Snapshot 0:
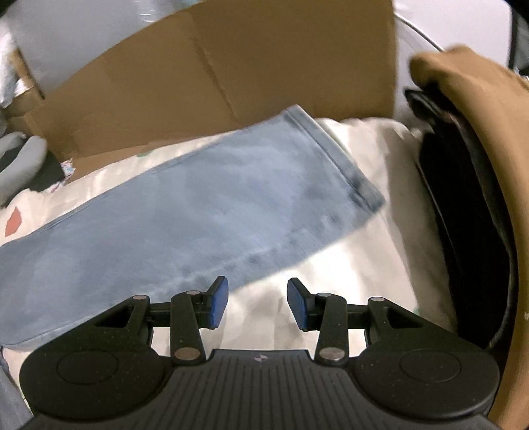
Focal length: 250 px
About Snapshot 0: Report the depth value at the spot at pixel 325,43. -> about 0.218 m
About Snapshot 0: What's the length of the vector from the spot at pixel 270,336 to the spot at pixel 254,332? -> about 0.014 m
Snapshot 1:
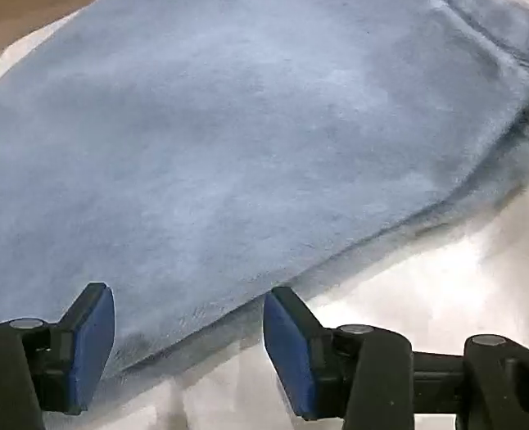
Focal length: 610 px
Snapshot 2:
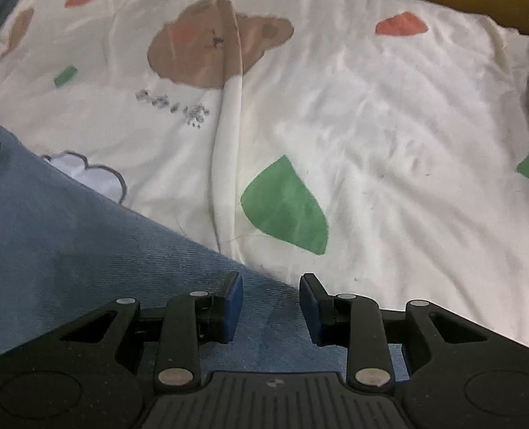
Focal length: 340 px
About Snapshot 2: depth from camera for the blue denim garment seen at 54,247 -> about 0.222 m
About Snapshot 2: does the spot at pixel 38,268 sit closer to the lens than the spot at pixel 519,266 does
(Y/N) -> N
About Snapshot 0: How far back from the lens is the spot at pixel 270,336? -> about 0.177 m
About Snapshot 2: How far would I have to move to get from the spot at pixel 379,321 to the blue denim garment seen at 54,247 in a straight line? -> about 0.239 m
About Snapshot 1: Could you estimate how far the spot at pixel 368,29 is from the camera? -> about 0.223 m
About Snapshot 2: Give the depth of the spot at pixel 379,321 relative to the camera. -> about 0.080 m
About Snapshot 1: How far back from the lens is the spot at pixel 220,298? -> about 0.214 m
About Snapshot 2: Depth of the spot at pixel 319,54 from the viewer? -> about 0.317 m
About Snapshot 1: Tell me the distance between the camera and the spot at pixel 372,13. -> about 0.223 m
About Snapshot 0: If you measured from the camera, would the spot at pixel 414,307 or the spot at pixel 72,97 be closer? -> the spot at pixel 414,307
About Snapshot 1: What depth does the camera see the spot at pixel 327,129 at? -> about 0.218 m
